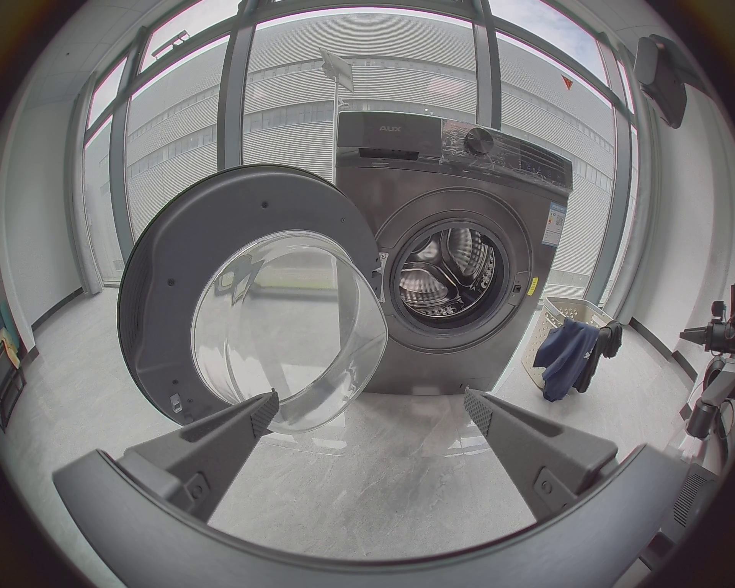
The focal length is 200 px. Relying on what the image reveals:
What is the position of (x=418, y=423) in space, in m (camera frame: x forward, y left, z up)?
(0.590, -0.172, -0.438)

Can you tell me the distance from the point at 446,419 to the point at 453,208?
66.1cm

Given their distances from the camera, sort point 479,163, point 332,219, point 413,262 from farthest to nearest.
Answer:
1. point 413,262
2. point 479,163
3. point 332,219

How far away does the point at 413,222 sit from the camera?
0.416 m

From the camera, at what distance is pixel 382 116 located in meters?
0.314

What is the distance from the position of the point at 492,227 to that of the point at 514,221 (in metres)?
0.060

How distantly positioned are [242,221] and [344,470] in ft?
2.099

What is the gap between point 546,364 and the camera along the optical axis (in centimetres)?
61.7

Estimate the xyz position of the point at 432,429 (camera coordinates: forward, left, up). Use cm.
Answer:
(56.7, -21.7, -45.1)

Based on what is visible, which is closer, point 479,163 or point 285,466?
point 479,163

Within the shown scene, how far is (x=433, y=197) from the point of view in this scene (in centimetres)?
38.4

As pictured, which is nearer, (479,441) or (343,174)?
(343,174)

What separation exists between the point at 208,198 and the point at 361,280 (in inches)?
8.96

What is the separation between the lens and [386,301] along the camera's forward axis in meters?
0.513

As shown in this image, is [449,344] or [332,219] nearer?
[332,219]

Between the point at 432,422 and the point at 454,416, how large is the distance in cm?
8.6

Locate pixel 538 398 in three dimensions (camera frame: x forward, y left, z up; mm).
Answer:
(617, -723, -445)

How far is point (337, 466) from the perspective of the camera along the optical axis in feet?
1.498

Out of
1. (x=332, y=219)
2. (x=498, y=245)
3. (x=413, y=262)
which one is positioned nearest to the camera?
(x=332, y=219)

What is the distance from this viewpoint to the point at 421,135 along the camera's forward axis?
12.66 inches

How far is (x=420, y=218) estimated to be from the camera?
40.9 cm

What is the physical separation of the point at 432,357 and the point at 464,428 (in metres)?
0.294

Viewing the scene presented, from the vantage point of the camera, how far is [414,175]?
0.364 metres
